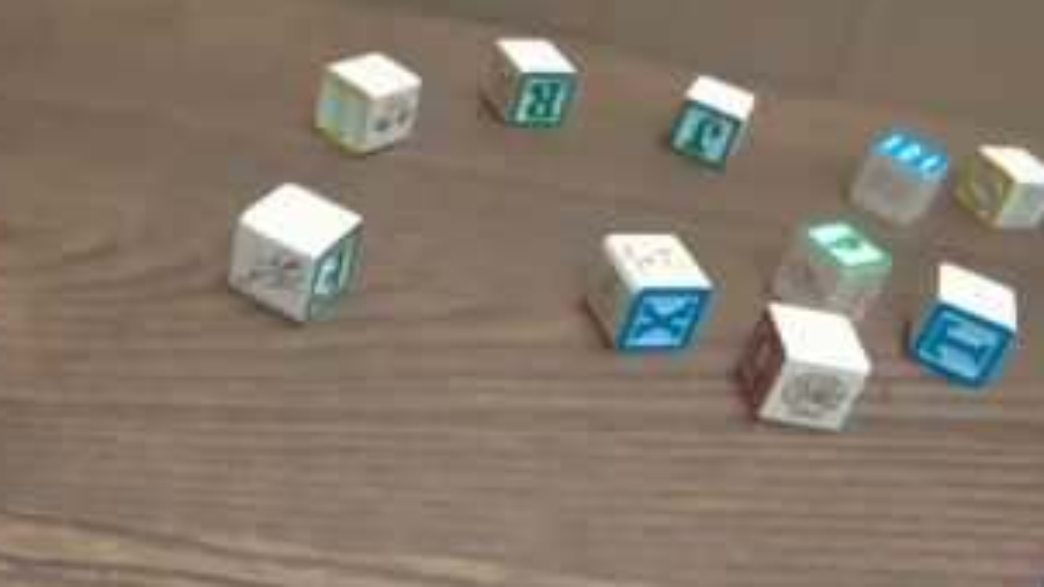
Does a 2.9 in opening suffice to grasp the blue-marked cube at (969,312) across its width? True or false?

True.

